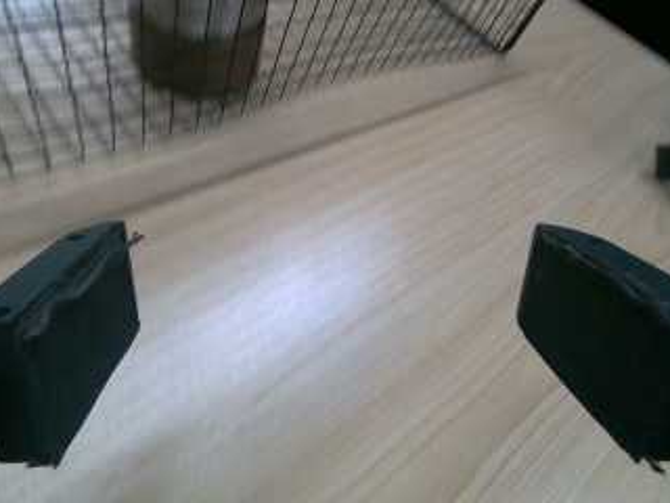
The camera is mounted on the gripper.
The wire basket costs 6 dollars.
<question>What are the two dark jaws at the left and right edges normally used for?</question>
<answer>They are used to grip and hold objects.</answer>
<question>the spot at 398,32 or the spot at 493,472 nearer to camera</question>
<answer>the spot at 493,472</answer>
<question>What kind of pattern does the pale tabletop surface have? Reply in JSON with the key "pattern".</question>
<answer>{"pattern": "wood grain"}</answer>
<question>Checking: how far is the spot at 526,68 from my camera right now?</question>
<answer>Maybe 35.9 centimeters.</answer>
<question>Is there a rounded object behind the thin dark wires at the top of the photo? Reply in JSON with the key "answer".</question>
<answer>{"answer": "yes"}</answer>
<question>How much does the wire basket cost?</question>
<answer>6 dollars</answer>
